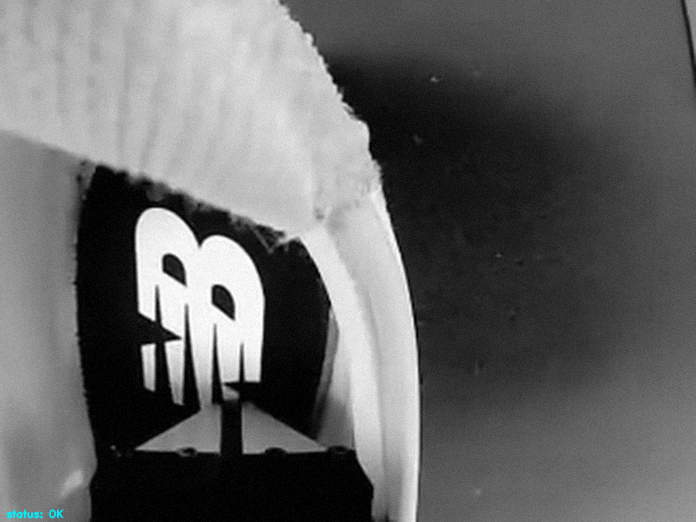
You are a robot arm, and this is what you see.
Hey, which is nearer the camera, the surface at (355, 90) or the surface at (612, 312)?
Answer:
the surface at (355, 90)
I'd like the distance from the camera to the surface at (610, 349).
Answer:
about 0.156 m
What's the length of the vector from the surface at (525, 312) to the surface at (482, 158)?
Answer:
about 0.053 m
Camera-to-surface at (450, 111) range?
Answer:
about 0.127 m
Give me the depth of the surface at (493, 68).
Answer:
about 0.127 m
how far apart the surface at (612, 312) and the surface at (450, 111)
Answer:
about 0.099 m
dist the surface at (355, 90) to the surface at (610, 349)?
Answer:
about 0.137 m
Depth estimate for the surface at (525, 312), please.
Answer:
about 0.145 m
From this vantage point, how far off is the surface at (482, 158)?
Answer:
about 0.131 m
